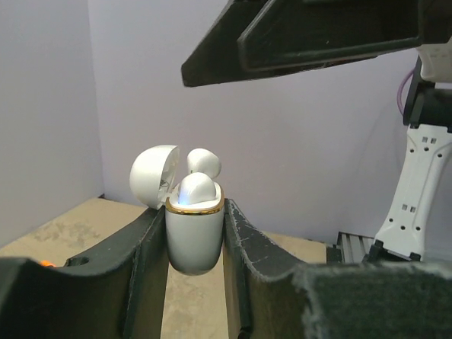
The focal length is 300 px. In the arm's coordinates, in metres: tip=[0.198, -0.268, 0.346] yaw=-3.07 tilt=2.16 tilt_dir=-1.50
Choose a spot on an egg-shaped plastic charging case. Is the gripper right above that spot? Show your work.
Egg-shaped plastic charging case: at (194, 225)
Going straight down, the gripper lands at: (196, 207)
Gap right in the picture ≈ 0.000 m
Gap up in the picture ≈ -0.041 m
Picture right, in the arm's axes = (cos(yaw), sin(yaw)) = (cos(-3.07), sin(-3.07)) = (-0.997, -0.072)
Picture up, in the arm's axes = (-sin(yaw), cos(yaw)) = (0.072, -0.997)
Move = gap right * picture right + gap up * picture up = 0.000 * (-0.997, -0.072) + (-0.041) * (0.072, -0.997) = (-0.003, 0.041) m
New position = tip + move = (0.198, -0.268) + (-0.003, 0.041) = (0.195, -0.227) m
Length of the move = sqrt((-0.003)^2 + 0.041^2) = 0.041 m
Lined up (within 0.02 m)? 0.041 >= 0.02, so no
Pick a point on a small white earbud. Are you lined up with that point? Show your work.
Small white earbud: at (204, 161)
Going straight down, the gripper lands at: (196, 207)
Gap right in the picture ≈ 0.003 m
Gap up in the picture ≈ 0.005 m
Picture right, in the arm's axes = (cos(yaw), sin(yaw)) = (cos(-3.07), sin(-3.07)) = (-0.997, -0.072)
Picture up, in the arm's axes = (-sin(yaw), cos(yaw)) = (0.072, -0.997)
Move = gap right * picture right + gap up * picture up = 0.003 * (-0.997, -0.072) + 0.005 * (0.072, -0.997) = (-0.003, -0.005) m
New position = tip + move = (0.198, -0.268) + (-0.003, -0.005) = (0.195, -0.273) m
Length of the move = sqrt((-0.003)^2 + (-0.005)^2) = 0.006 m
Lined up (within 0.02 m)? 0.006 < 0.02, so yes
